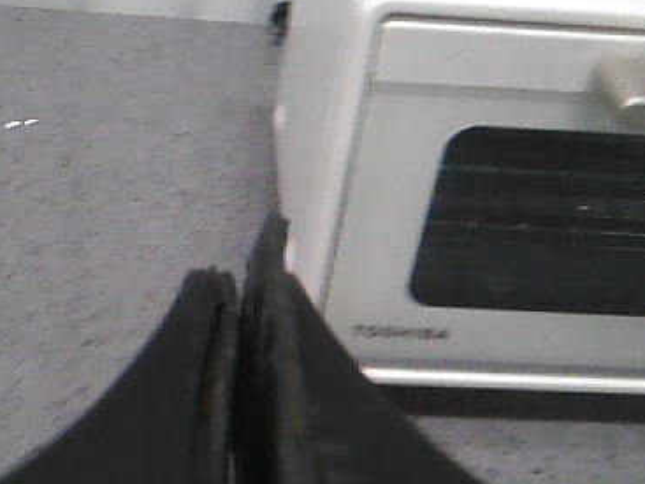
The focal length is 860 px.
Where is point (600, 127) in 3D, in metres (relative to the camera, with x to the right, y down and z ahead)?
(0.100, -0.042, 0.320)

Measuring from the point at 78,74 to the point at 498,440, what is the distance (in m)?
0.385

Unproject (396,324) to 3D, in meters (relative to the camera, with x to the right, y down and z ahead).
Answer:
(0.031, 0.034, 0.374)

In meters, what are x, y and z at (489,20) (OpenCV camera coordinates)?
(0.056, -0.074, 0.288)

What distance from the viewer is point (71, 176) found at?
1.681 ft

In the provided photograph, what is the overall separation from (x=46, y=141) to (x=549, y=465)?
344mm

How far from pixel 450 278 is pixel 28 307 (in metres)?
0.209

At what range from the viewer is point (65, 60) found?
0.620 meters

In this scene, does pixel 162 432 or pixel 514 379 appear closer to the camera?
pixel 162 432

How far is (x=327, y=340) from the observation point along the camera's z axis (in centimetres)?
10.1

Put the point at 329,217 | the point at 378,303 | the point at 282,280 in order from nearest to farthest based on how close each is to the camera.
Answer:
the point at 282,280, the point at 329,217, the point at 378,303

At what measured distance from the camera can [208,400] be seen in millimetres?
89

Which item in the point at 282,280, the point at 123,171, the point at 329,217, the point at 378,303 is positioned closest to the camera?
the point at 282,280

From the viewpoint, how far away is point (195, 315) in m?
0.107

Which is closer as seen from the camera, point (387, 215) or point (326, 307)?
point (387, 215)

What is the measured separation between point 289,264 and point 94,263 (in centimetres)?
12.1

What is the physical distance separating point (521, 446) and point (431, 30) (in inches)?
7.99

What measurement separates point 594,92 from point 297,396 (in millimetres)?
248

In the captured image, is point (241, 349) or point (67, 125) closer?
point (241, 349)

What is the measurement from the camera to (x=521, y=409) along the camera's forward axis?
419mm

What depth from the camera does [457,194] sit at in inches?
13.23

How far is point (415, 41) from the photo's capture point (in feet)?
0.948

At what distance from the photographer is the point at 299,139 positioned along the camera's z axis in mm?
404
